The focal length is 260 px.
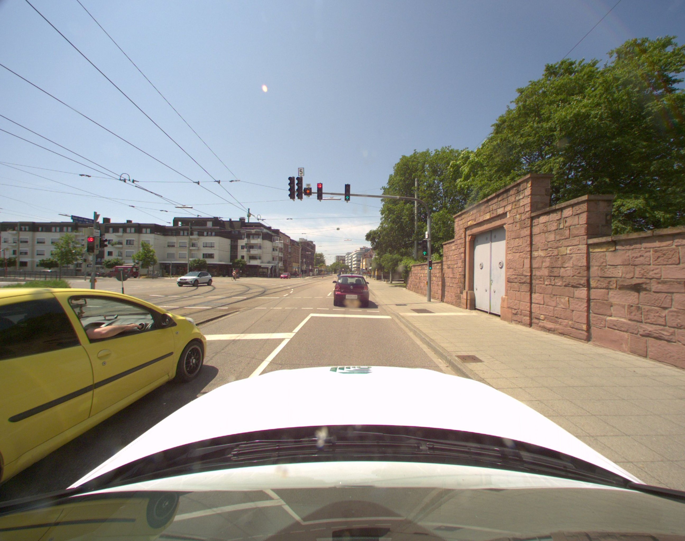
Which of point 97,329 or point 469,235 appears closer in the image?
point 97,329

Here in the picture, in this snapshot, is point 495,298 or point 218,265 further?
point 218,265

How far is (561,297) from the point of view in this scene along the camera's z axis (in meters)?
5.54

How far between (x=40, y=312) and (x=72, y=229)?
85940 millimetres

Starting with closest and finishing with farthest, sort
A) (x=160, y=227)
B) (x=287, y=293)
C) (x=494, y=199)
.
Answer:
(x=494, y=199) → (x=287, y=293) → (x=160, y=227)

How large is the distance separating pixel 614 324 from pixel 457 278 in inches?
258

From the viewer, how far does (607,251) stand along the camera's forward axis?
15.1ft

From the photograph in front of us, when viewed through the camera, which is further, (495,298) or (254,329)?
(495,298)

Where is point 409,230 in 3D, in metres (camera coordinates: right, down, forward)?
(6.08, -3.69, 25.11)

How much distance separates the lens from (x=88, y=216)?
13.1m

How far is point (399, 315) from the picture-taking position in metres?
8.79

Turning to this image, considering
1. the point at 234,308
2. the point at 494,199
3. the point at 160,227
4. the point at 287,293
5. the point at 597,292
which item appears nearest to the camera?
the point at 597,292

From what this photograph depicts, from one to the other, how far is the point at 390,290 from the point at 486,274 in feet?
37.7

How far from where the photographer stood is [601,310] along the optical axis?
470cm

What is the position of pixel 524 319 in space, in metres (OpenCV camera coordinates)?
(4.60, 1.29, 6.66)

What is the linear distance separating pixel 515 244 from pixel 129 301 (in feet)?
27.3

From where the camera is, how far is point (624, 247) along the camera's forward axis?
4.33 meters

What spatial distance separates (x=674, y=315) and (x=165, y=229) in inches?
3120

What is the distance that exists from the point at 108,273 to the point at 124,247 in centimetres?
1072

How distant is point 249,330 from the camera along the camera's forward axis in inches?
268

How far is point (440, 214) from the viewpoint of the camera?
18.7 m

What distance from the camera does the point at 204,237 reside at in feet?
210

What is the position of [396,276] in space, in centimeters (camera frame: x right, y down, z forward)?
(1093, 173, 5737)
